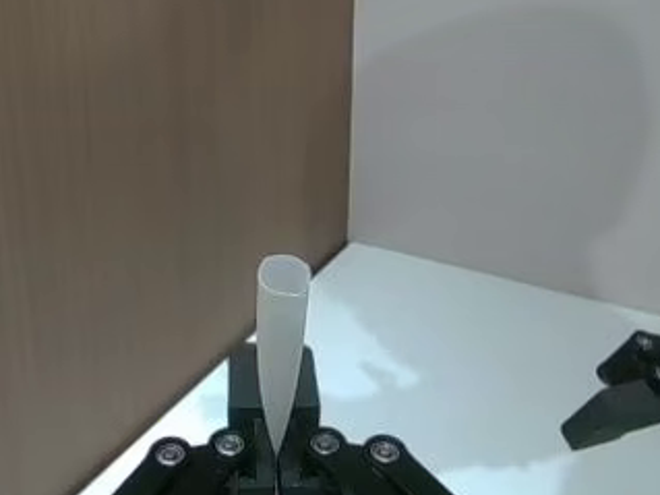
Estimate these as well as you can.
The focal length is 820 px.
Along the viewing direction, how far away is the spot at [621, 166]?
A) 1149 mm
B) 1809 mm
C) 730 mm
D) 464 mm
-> C)
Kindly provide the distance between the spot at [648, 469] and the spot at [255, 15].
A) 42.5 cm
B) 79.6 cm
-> A)
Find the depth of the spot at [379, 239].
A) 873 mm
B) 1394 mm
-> A)
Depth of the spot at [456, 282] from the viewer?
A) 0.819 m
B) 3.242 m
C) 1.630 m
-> A)
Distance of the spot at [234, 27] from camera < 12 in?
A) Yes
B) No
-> B)
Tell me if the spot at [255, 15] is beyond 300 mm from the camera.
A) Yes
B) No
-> A)
